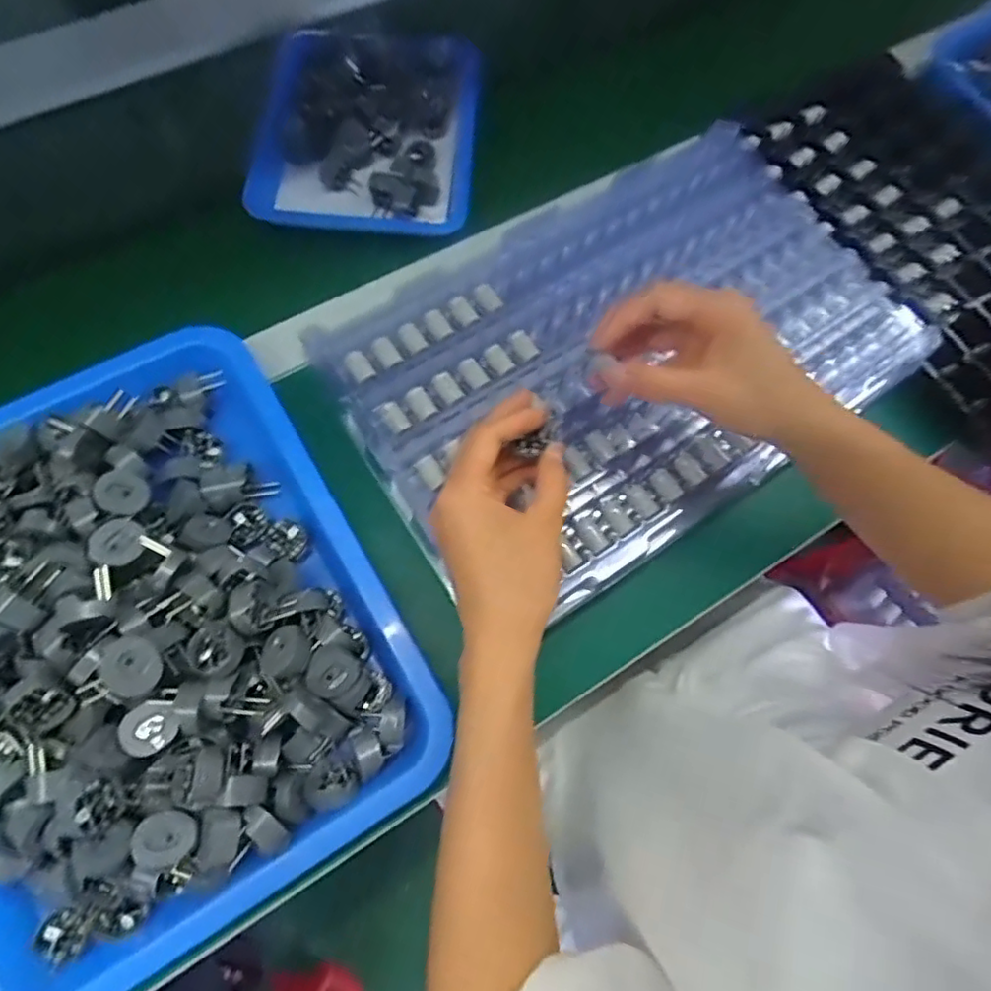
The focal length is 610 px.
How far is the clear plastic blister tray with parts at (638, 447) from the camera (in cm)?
42.0
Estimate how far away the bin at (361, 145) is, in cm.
51.9
